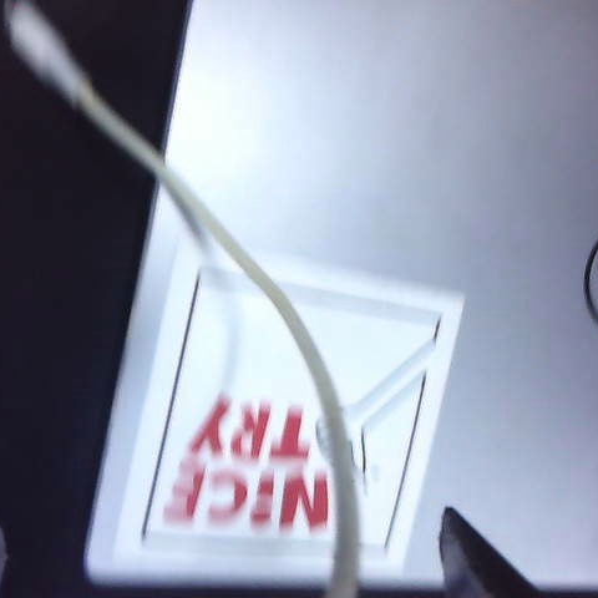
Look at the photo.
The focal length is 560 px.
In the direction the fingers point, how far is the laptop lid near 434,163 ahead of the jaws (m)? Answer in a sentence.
The remaining forward travel before the fingers are even with the laptop lid near 434,163 is 0.113 m.

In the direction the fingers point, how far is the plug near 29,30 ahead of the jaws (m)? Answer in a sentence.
The remaining forward travel before the fingers are even with the plug near 29,30 is 0.106 m.

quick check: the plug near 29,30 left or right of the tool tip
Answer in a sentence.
The plug near 29,30 is positioned to the gripper's left.

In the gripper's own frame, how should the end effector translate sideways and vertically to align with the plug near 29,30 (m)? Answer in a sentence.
The in-plane displacement from the gripper axis to the plug near 29,30 amounts to 0.061 m left and 0.063 m up.

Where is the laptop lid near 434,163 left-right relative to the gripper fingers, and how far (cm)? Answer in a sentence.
The lateral shift required before the jaws line up with the laptop lid near 434,163 is 5.5 cm right.

